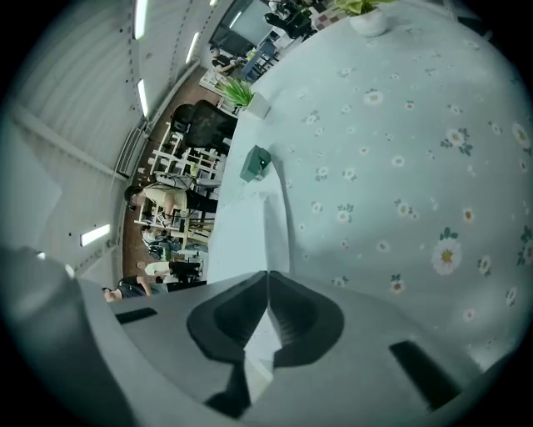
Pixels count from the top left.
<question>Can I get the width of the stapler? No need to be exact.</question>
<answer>31 mm</answer>
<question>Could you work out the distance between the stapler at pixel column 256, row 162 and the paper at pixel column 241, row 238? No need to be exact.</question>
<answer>122 mm</answer>
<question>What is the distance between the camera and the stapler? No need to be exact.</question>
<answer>172 mm</answer>
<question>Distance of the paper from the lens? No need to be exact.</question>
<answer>199 mm</answer>
